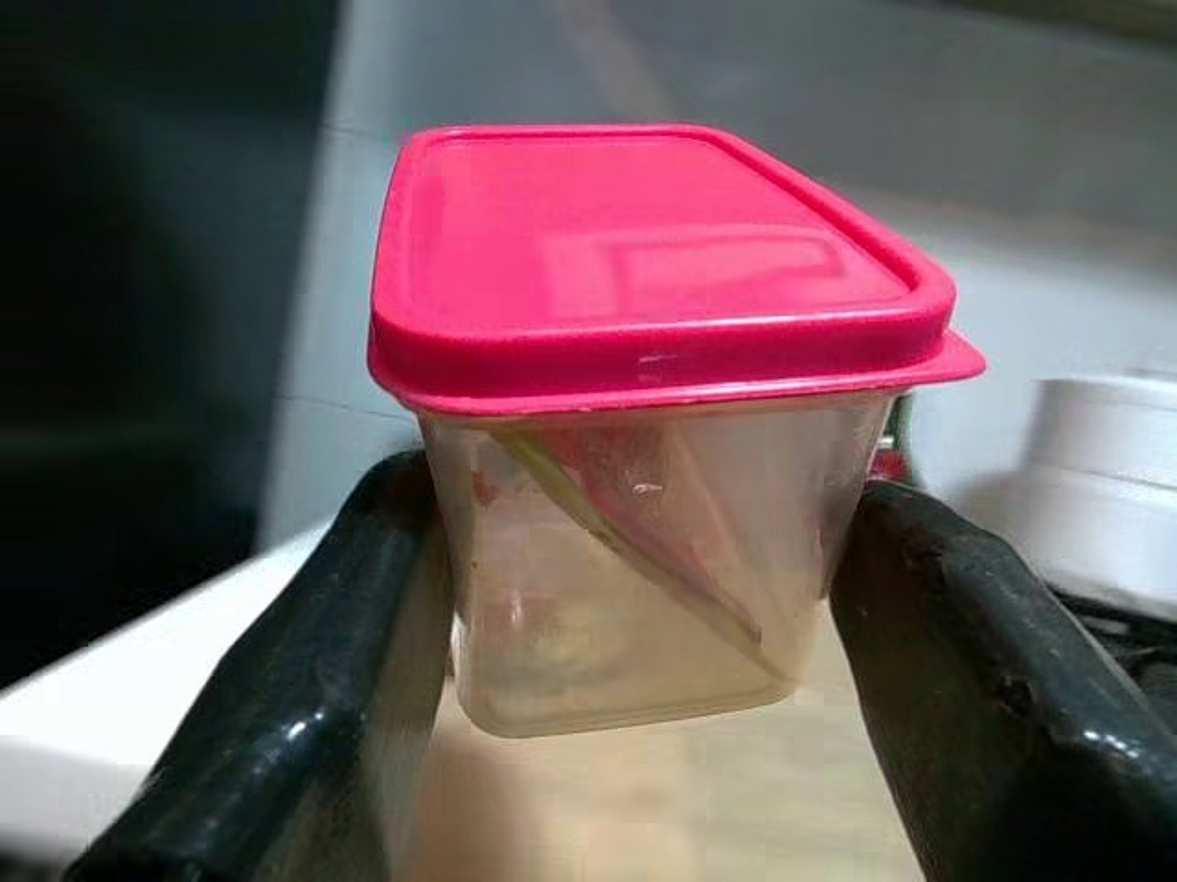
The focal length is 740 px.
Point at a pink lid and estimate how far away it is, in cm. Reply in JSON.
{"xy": [705, 265], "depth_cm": 8.2}
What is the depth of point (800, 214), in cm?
10.4
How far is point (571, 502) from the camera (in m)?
0.082
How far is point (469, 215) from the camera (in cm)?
10.0
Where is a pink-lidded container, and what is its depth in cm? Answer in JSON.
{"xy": [651, 344], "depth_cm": 6.8}
